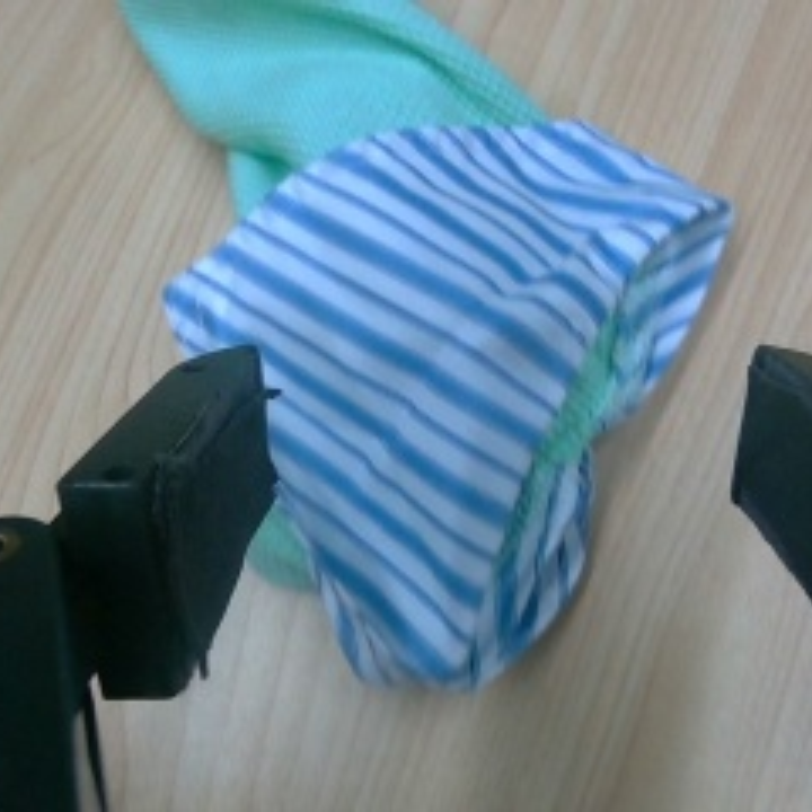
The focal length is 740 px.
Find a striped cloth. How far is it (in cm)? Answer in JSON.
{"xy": [458, 279], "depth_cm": 16.8}
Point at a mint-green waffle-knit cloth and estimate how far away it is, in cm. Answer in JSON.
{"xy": [292, 76], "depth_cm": 20.1}
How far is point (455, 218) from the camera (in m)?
0.175
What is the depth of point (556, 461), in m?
0.161
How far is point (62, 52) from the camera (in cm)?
23.7
